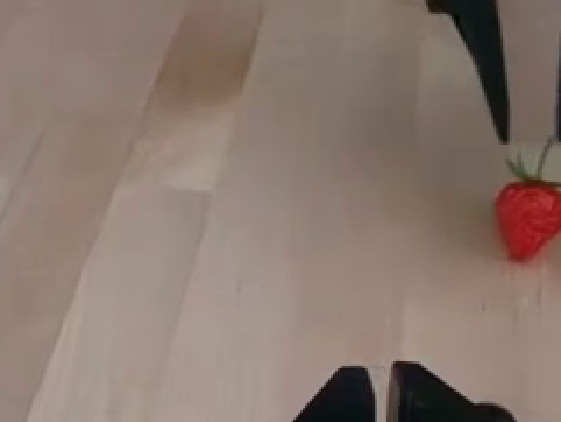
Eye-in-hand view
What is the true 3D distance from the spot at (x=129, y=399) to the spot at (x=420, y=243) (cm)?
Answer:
Roughly 14.6 centimeters.
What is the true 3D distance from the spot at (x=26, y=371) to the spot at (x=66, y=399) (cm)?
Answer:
Roughly 2.2 centimeters.
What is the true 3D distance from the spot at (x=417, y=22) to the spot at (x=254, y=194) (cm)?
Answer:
Roughly 16.7 centimeters.
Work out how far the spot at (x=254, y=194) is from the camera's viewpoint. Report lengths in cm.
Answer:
About 36.6 centimeters.
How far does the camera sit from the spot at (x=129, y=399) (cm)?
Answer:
It's roughly 29.5 centimeters from the lens.
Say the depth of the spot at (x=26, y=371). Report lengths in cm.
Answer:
Its depth is about 30.4 centimeters.
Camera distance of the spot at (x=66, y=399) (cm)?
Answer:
29.6 centimeters or so.
